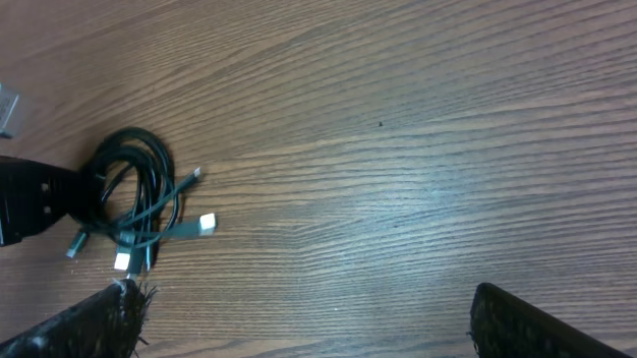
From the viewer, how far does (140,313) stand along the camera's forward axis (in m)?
0.095

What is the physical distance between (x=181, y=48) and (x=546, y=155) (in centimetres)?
37.2

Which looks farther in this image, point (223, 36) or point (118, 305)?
point (223, 36)

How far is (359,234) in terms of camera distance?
26.7 centimetres

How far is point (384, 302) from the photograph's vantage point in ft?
0.821

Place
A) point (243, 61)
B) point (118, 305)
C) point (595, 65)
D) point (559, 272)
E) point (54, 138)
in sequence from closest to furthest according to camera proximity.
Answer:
point (118, 305), point (559, 272), point (595, 65), point (243, 61), point (54, 138)

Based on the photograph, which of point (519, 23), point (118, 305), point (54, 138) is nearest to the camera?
point (118, 305)

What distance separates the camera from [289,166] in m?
0.298

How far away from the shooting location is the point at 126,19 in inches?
16.21

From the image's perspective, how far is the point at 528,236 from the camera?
232 mm

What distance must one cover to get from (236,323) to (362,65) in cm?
25.3

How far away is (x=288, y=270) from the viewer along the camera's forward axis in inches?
10.92

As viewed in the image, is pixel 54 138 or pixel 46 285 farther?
pixel 54 138

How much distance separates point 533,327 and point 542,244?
0.193 metres

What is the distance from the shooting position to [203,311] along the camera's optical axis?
11.48 inches

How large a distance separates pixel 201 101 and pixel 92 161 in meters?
0.146

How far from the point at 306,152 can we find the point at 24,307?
357 mm

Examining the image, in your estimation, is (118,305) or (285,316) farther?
(285,316)

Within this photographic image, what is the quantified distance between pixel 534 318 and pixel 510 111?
22.4 centimetres

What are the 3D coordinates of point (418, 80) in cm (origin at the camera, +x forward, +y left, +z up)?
(28.1, -8.5, 8.3)

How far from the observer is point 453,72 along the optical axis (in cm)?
27.4

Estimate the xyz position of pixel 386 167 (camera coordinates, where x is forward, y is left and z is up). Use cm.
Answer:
(27.3, -5.5, 1.0)

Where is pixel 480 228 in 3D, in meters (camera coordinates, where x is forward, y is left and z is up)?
(0.242, -0.118, -0.036)
